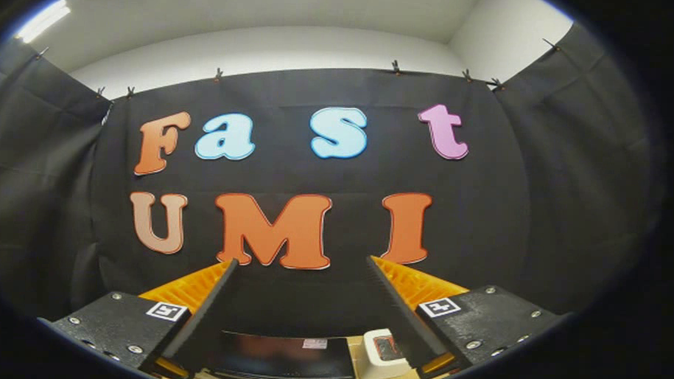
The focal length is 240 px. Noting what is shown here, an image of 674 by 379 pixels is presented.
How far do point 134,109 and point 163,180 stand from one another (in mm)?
559

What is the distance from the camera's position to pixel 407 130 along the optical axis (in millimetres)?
872

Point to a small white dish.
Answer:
[382,354]

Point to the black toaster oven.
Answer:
[278, 359]

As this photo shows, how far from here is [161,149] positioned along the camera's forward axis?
2.639 feet

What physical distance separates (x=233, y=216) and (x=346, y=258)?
0.40m

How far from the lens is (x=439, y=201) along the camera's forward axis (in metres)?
0.81

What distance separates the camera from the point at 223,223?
2.431ft

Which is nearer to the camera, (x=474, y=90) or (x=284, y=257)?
(x=284, y=257)

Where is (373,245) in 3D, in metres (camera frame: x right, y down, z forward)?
(0.121, 0.203, 0.750)

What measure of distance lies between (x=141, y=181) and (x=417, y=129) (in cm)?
115.2

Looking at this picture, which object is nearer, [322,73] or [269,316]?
[269,316]

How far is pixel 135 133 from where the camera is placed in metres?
0.82

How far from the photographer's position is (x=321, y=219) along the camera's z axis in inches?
29.90

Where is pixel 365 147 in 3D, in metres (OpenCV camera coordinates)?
(0.104, -0.169, 0.837)

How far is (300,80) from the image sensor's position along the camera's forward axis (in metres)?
0.91

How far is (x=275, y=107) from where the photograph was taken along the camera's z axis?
0.86m

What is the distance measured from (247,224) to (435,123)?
83.9 cm
